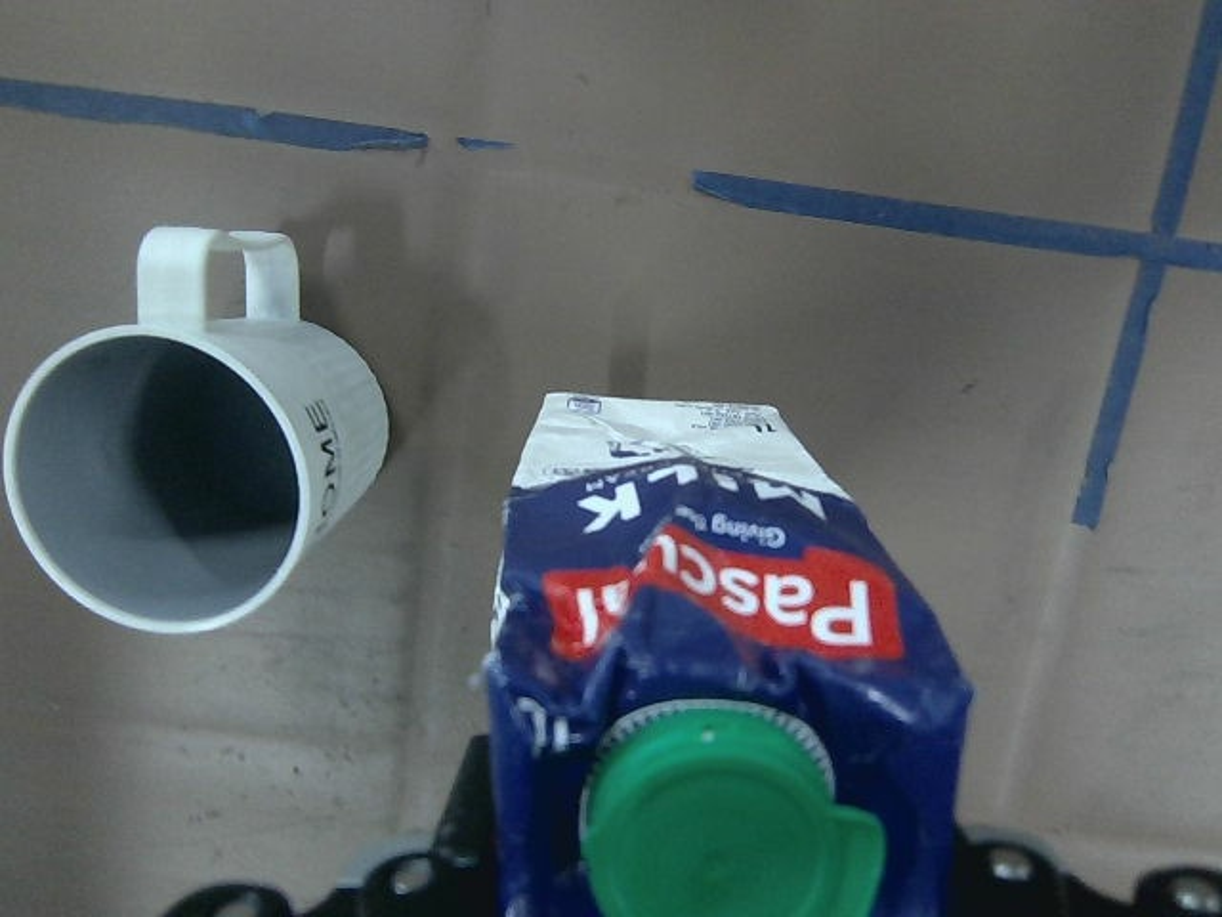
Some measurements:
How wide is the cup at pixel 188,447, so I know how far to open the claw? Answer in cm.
7.7 centimetres.

